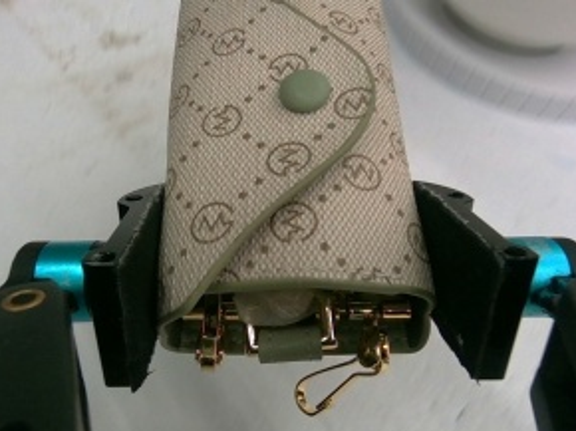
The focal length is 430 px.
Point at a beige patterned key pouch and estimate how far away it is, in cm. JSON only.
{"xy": [292, 223], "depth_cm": 8.9}
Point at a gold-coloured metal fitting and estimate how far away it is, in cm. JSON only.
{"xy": [374, 346], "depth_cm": 9.1}
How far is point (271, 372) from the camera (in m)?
0.14
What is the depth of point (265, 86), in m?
0.10
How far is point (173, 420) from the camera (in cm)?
13.5
